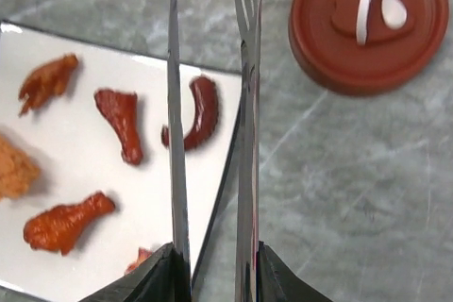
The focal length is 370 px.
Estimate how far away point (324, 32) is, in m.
0.28
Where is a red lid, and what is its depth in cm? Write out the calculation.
Pixel: (376, 67)
Endpoints: (290, 39), (442, 39)
Size in the image = 442 - 290 = 152 px
True size ≈ 10.9 cm
Distance from the camera = focal length · true size / size in the image = 370 · 10.9 / 152 = 26.5 cm
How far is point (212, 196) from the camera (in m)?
0.28
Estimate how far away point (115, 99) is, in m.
0.28
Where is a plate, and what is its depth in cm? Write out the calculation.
Pixel: (72, 142)
Endpoints: (36, 297), (110, 47)
Size in the image = √((110 - 36)² + (297 - 47)²) = 261 px
True size ≈ 21.3 cm
Distance from the camera = focal length · true size / size in the image = 370 · 21.3 / 261 = 30.2 cm
